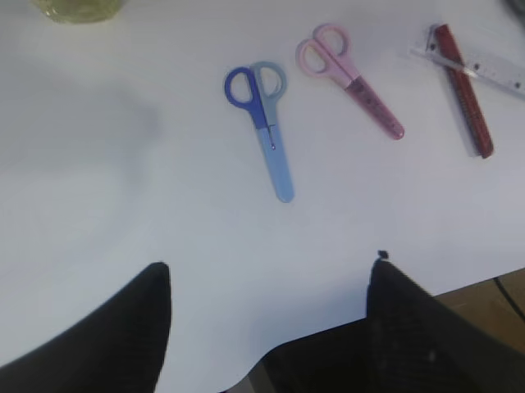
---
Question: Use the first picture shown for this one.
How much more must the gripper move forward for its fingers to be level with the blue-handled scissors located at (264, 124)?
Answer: 24.0 cm

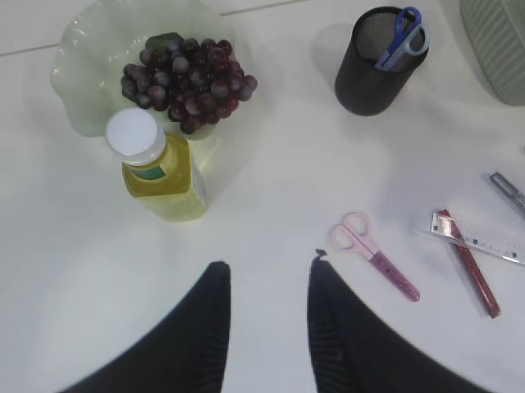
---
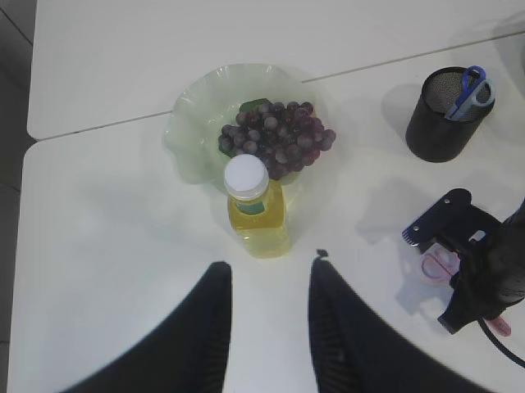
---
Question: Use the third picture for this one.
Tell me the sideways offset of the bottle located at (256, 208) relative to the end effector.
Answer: left 1.1 cm

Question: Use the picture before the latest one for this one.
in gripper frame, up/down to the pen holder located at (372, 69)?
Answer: up 3.5 cm

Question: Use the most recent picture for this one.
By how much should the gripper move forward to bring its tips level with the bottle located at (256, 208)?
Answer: 26.6 cm

